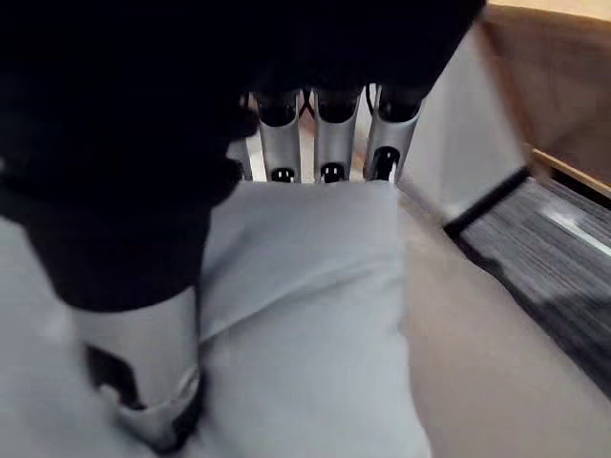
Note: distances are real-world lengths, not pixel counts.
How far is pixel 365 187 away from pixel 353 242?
23mm

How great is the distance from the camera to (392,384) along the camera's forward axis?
0.293ft

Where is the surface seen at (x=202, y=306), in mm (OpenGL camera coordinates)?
(-26, -19, -90)

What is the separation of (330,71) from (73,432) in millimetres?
112

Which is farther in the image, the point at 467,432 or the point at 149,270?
the point at 467,432

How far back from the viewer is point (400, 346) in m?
0.096

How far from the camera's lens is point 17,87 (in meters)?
0.042

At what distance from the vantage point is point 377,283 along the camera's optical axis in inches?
3.72

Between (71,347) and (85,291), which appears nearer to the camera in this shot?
(85,291)

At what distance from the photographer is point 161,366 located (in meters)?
0.075

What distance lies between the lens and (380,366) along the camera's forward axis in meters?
0.089

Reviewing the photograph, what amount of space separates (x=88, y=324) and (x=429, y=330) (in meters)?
0.186

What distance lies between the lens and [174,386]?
79 mm

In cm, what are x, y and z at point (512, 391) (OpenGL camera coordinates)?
(12.3, -8.2, -16.7)

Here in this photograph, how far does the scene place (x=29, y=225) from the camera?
0.053 m

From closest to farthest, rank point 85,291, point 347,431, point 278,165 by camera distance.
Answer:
point 85,291, point 347,431, point 278,165

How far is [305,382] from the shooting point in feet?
0.279

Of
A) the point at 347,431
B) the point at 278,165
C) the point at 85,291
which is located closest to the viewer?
the point at 85,291

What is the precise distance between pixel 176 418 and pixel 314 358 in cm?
4.1

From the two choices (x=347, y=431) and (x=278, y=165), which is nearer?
(x=347, y=431)

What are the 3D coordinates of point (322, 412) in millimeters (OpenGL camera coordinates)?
(9, -47, -83)

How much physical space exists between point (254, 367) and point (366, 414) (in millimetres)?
34

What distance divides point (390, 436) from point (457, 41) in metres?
0.101
